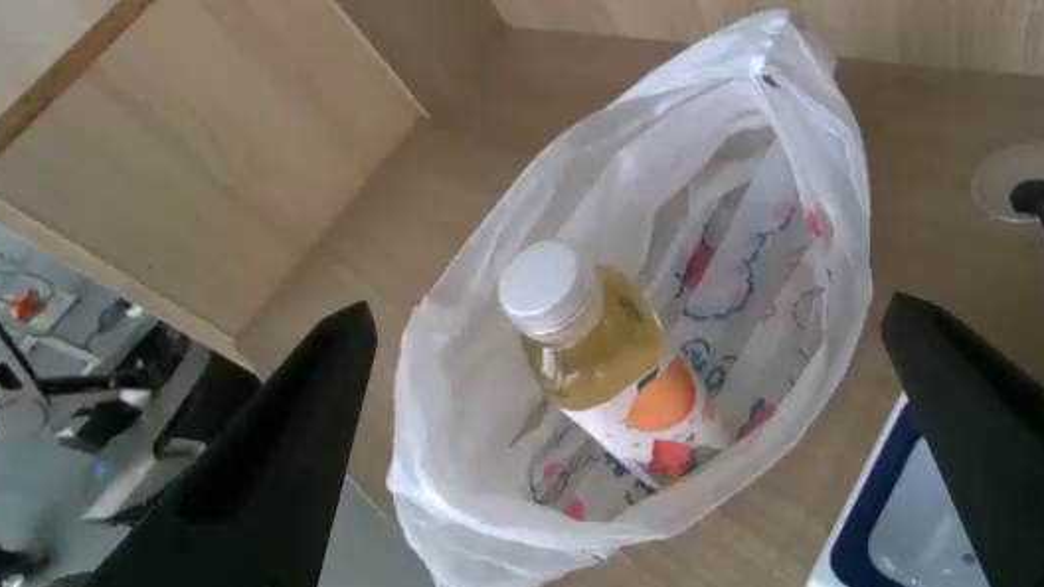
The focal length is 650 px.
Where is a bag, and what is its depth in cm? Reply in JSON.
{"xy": [700, 186], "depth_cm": 46.5}
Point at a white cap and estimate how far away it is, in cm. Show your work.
Location: (546, 289)
Edge pixels: (514, 322), (580, 256)
Apparent span = sqrt((580 - 514)^2 + (322 - 256)^2) = 93 px
Physical span: about 3.6 cm
Distance = focal length * physical span / apparent span = 650 * 3.6 / 93 = 25.2 cm
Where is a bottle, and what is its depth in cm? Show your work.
Location: (611, 372)
Edge pixels: (550, 399), (659, 324)
Apparent span = sqrt((659 - 550)^2 + (399 - 324)^2) = 132 px
Physical span: about 5.7 cm
Distance = focal length * physical span / apparent span = 650 * 5.7 / 132 = 28.1 cm
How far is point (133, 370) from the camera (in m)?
1.75
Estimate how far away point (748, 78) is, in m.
0.37
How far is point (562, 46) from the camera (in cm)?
66.7
